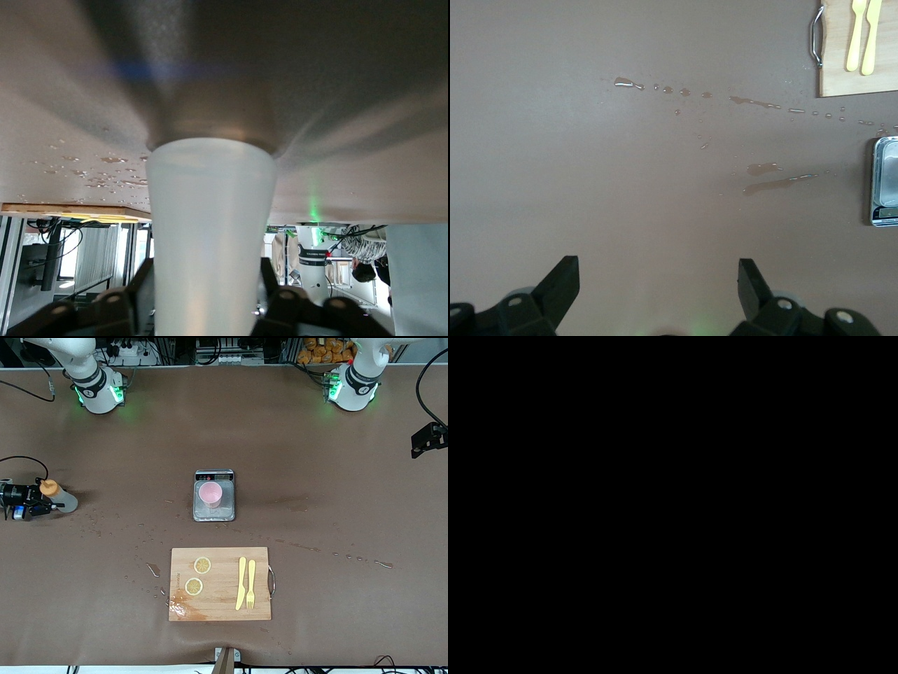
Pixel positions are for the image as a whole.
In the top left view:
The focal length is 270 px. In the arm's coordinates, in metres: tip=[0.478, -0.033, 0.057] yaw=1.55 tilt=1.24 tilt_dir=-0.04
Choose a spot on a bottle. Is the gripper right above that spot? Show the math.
Bottle: pixel (210, 224)
Going straight down, the gripper lands at: (212, 168)
Offset right in the image: about 0.004 m
Offset up in the image: about 0.065 m, ignoring height (the point only appears below the landing spot because of the viewpoint)
Image right, in the arm's axes = (cos(yaw), sin(yaw)) = (cos(1.55), sin(1.55)) = (0.021, 1.000)
Image up, in the arm's axes = (-sin(yaw), cos(yaw)) = (-1.000, 0.021)
Move = offset right * image right + offset up * image up = 0.004 * (0.021, 1.000) + 0.065 * (-1.000, 0.021) = (-0.065, 0.005) m
Target = tip + move = (0.478, -0.033) + (-0.065, 0.005) = (0.413, -0.028) m
Length of the move = sqrt((-0.065)^2 + 0.005^2) = 0.065 m
Lined up (within 0.02 m)? 0.065 >= 0.02, so no
